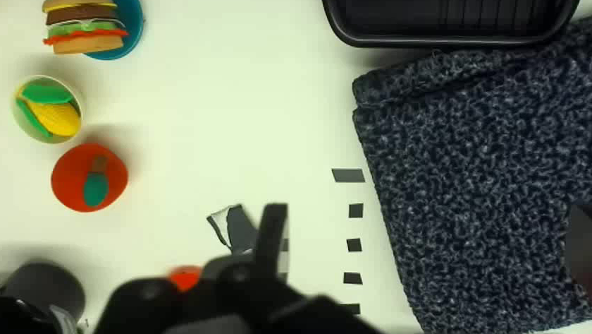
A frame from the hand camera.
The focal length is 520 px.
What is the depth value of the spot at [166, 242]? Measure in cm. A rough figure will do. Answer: The spot at [166, 242] is at a depth of 71cm.
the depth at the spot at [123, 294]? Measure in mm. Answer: The spot at [123, 294] lies at roughly 109mm from the camera.
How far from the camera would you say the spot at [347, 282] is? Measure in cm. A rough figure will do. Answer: From the viewpoint of this photo, the spot at [347, 282] is 70cm away.
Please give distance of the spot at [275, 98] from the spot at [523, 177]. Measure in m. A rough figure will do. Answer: The Euclidean distance from the spot at [275, 98] to the spot at [523, 177] measures 0.29m.
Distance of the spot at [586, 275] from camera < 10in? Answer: yes
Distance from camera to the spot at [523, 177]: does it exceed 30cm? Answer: yes
